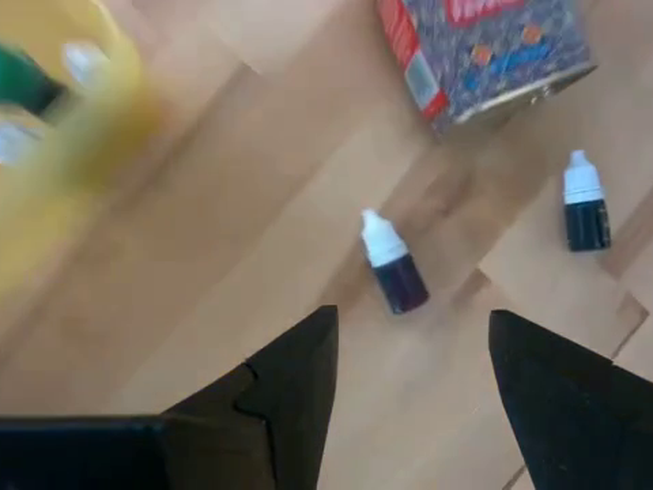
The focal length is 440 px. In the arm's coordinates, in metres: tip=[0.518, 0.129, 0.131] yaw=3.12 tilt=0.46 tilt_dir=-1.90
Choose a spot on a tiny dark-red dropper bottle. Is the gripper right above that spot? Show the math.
Tiny dark-red dropper bottle: pixel (388, 253)
Where the gripper would land: (364, 308)
Offset right in the image ~ 0.007 m
Offset up in the image ~ 0.025 m
Image right, in the arm's axes = (cos(yaw), sin(yaw)) = (cos(3.12), sin(3.12)) = (-1.000, 0.022)
Image up, in the arm's axes = (-sin(yaw), cos(yaw)) = (-0.022, -1.000)
Move = offset right * image right + offset up * image up = 0.007 * (-1.000, 0.022) + 0.025 * (-0.022, -1.000) = (-0.008, -0.025) m
New position = tip + move = (0.518, 0.129) + (-0.008, -0.025) = (0.510, 0.104) m
Length of the move = sqrt((-0.008)**2 + (-0.025)**2) = 0.026 m
Lined up (within 0.02 m)? 0.026 >= 0.02, so no
